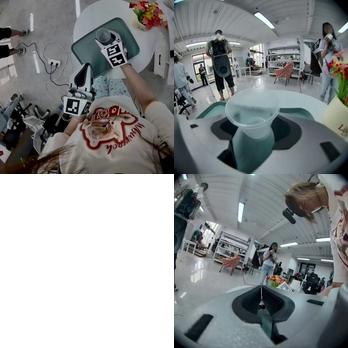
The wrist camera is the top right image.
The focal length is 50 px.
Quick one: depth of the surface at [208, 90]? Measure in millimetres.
1896 millimetres

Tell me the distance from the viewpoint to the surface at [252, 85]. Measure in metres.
2.244 metres

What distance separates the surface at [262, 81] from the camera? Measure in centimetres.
263.7 centimetres

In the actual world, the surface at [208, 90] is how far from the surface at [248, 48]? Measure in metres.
4.876 metres

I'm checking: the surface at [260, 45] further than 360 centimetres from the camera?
yes

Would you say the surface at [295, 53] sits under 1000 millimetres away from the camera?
no

